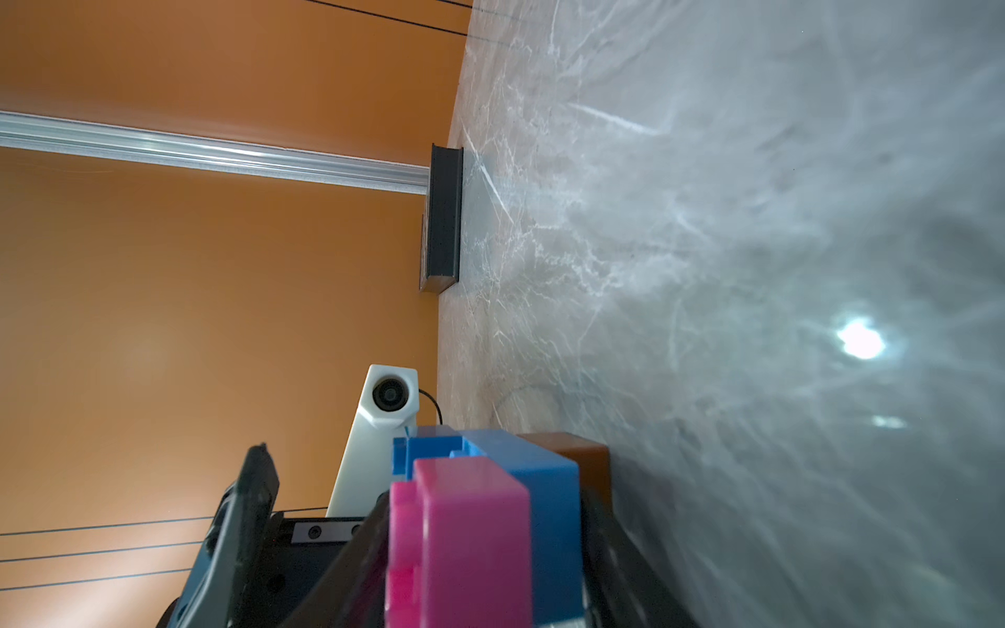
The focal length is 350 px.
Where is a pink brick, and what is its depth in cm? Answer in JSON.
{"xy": [458, 544], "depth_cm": 6.2}
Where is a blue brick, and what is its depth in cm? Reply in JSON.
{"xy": [546, 472], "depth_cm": 8.4}
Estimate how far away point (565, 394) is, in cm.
13.6
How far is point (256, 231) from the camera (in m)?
0.679
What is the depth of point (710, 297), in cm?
7.3
